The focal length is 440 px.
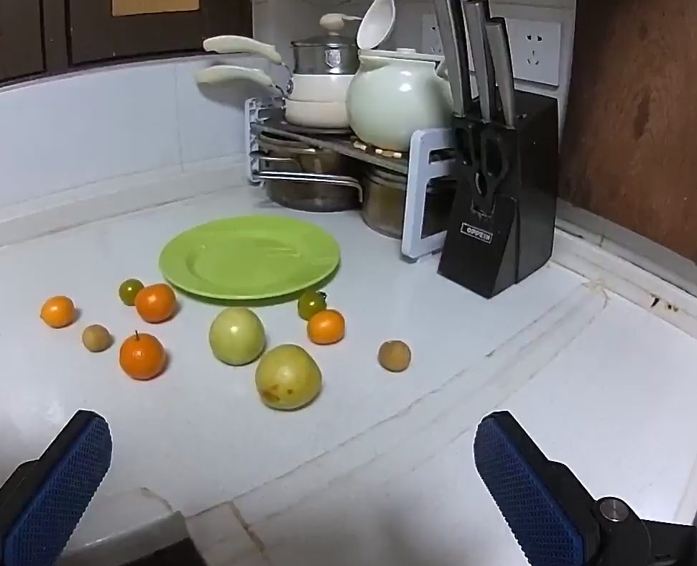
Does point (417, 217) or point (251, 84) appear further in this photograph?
point (251, 84)

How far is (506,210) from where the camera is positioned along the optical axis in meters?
0.46

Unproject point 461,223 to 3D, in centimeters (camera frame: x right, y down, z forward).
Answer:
(13.2, -6.9, 50.1)

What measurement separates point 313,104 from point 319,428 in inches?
19.34

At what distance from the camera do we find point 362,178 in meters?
0.68

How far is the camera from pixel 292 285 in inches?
18.37

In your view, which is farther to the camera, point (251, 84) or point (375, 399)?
point (251, 84)

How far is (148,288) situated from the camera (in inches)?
16.04

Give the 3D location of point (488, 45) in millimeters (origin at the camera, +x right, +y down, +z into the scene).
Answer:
(138, -220, 359)

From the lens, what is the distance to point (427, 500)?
26.6 cm

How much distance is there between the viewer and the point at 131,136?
2.087 ft

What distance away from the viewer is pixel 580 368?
39.3 centimetres

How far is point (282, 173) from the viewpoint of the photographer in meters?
0.64

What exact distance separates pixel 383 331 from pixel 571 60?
428 mm

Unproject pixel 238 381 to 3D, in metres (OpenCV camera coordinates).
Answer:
(-0.090, 0.083, 0.355)

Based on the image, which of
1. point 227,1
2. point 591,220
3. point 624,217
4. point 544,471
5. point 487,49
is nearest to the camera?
point 544,471

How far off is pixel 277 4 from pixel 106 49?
0.32 metres

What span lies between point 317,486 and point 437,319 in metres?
0.24

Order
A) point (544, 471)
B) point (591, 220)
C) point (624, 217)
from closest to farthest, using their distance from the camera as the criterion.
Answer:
point (544, 471)
point (624, 217)
point (591, 220)

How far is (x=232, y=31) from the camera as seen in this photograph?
725mm

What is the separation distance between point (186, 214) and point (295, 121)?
0.23 m

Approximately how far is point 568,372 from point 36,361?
0.51 m

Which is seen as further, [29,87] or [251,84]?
[251,84]
